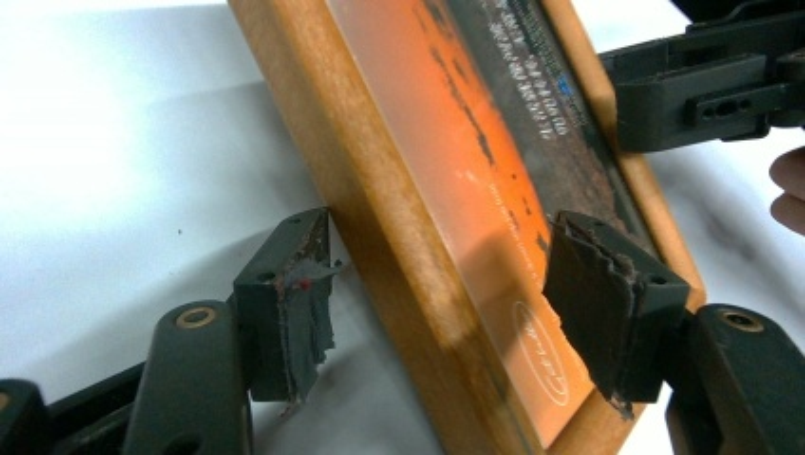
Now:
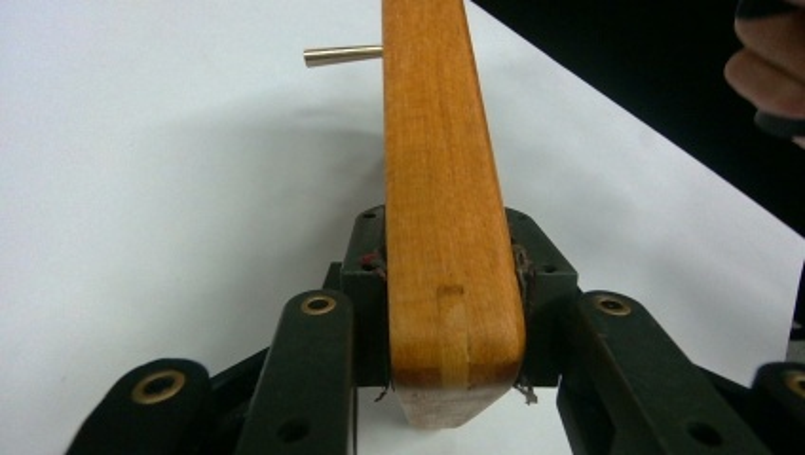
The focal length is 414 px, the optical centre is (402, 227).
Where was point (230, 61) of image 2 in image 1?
out of view
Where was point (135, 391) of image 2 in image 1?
on the gripper
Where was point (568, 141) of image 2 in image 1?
hidden
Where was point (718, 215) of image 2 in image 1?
out of view
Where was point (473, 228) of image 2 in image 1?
moved
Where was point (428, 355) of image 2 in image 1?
moved
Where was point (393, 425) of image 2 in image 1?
hidden
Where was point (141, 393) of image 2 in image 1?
on the gripper
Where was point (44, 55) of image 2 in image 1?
out of view
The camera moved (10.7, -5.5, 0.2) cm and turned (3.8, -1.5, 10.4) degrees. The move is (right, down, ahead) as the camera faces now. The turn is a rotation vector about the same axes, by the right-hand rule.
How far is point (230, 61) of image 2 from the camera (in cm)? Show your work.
In image 1: out of view, so can't triangulate
Depth ≈ 26.0 cm
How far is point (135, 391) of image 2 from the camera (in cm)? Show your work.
In image 1: it moves with the camera, so can't triangulate
Depth ≈ 5.5 cm
